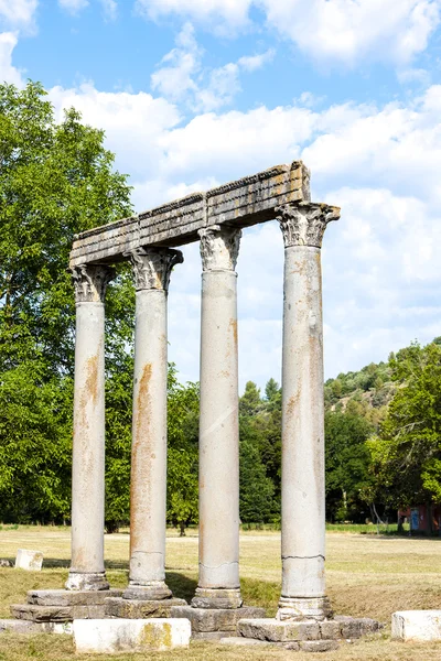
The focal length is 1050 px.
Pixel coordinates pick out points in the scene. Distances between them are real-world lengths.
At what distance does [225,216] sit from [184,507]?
5390 cm

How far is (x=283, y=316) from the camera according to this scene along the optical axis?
2192 centimetres

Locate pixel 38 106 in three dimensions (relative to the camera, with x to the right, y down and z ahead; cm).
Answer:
(-761, -936, 4372)

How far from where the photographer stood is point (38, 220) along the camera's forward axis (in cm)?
4031

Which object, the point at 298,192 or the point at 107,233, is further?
the point at 107,233

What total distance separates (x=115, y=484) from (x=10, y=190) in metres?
12.1

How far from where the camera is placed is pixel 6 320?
4094cm

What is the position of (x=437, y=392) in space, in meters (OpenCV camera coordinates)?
(15.69, 4.51, 75.94)

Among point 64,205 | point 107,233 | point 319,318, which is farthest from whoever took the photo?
point 64,205

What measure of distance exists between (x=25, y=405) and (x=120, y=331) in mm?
5382

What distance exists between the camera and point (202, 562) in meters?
23.4

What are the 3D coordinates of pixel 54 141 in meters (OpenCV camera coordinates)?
(-6.98, -7.95, 44.09)

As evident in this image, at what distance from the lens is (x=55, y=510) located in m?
41.2

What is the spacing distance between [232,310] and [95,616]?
8.49 metres

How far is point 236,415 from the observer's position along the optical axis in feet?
78.5

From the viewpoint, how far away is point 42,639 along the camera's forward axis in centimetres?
2270

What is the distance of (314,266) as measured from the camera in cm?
2184

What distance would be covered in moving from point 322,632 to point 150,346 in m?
8.80

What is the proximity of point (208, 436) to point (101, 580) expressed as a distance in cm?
669

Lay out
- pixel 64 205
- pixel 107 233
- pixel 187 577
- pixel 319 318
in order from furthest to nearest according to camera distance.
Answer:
1. pixel 64 205
2. pixel 187 577
3. pixel 107 233
4. pixel 319 318

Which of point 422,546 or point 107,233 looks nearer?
point 107,233

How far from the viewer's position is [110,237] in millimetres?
28344

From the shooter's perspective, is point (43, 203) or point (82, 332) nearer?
point (82, 332)
